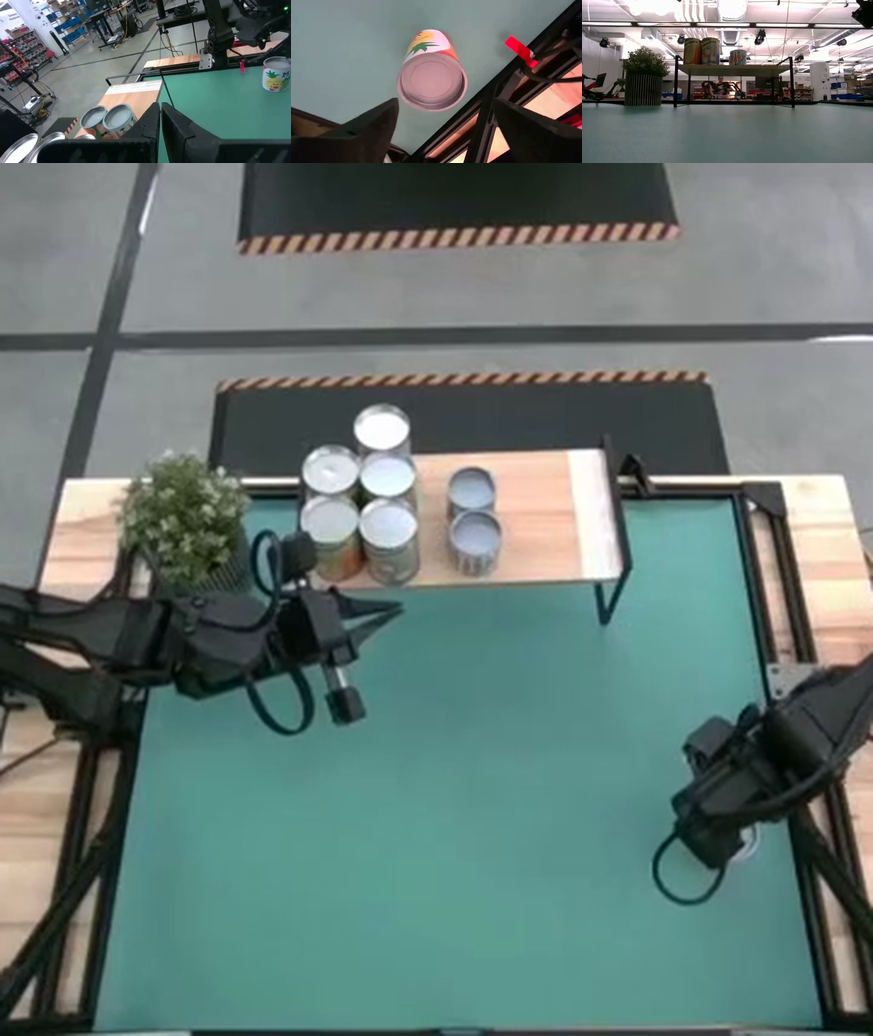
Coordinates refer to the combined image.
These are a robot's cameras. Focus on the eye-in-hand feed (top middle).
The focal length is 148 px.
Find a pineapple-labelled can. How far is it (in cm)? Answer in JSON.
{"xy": [430, 72], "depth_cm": 14.8}
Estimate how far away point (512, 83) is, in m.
0.215
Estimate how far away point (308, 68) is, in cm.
23.0
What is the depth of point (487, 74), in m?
0.232
